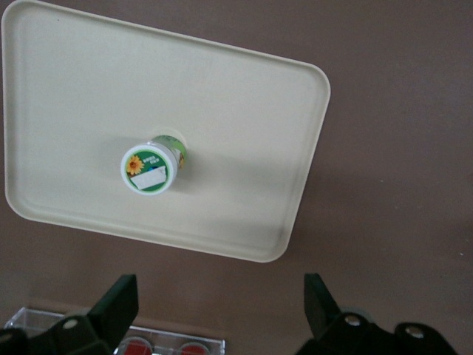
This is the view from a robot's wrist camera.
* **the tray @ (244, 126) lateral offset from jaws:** 0.6in to the right
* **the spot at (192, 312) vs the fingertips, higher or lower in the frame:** lower
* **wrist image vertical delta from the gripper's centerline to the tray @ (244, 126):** 3.6in up
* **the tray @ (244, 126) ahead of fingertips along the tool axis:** 8.6in
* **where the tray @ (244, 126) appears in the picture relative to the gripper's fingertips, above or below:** above
